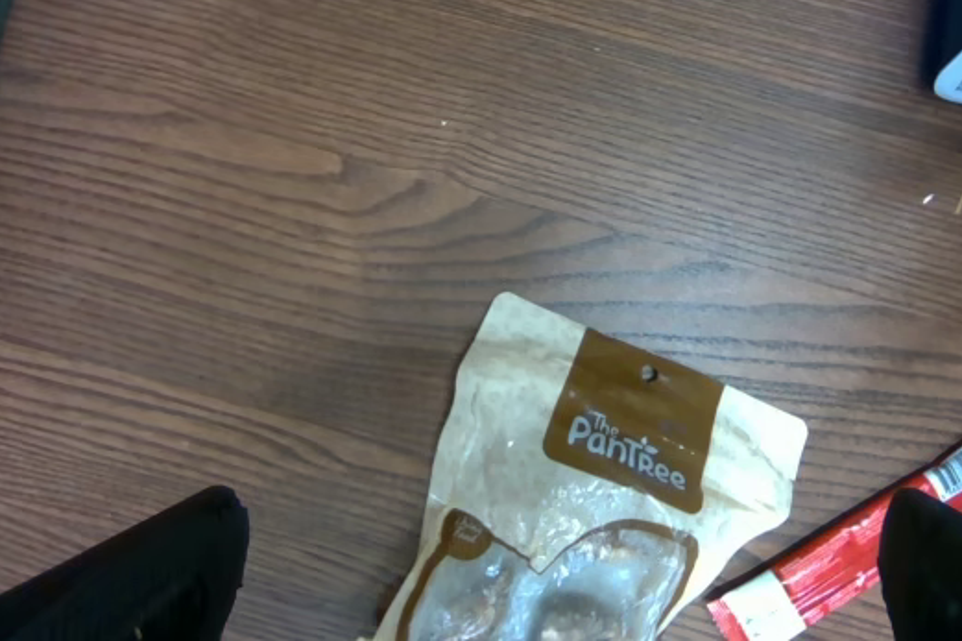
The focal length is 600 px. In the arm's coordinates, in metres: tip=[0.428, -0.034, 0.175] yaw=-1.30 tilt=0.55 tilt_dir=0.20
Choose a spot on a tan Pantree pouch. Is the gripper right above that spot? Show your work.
Tan Pantree pouch: pixel (613, 473)
Where the gripper would land: (536, 424)
Offset right in the image ≈ 0.031 m
Offset up in the image ≈ -0.019 m
Image right, in the arm's axes = (cos(yaw), sin(yaw)) = (cos(-1.30), sin(-1.30)) = (0.267, -0.964)
Image up, in the arm's axes = (-sin(yaw), cos(yaw)) = (0.964, 0.267)
Move = offset right × image right + offset up × image up = 0.031 × (0.267, -0.964) + (-0.019) × (0.964, 0.267) = (-0.010, -0.035) m
New position = tip + move = (0.428, -0.034) + (-0.010, -0.035) = (0.418, -0.069) m
Distance to move = √((-0.010)² + (-0.035)²) = 0.036 m
Lined up (within 0.02 m)? 0.036 ≥ 0.02, so no
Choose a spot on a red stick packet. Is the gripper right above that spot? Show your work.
Red stick packet: pixel (822, 573)
Where the gripper would land: (536, 424)
Offset right in the image ≈ 0.129 m
Offset up in the image ≈ -0.067 m
Image right, in the arm's axes = (cos(yaw), sin(yaw)) = (cos(-1.30), sin(-1.30)) = (0.267, -0.964)
Image up, in the arm's axes = (-sin(yaw), cos(yaw)) = (0.964, 0.267)
Move = offset right × image right + offset up × image up = 0.129 × (0.267, -0.964) + (-0.067) × (0.964, 0.267) = (-0.030, -0.142) m
New position = tip + move = (0.428, -0.034) + (-0.030, -0.142) = (0.398, -0.176) m
Distance to move = √((-0.030)² + (-0.142)²) = 0.145 m
Lined up (within 0.02 m)? 0.145 ≥ 0.02, so no
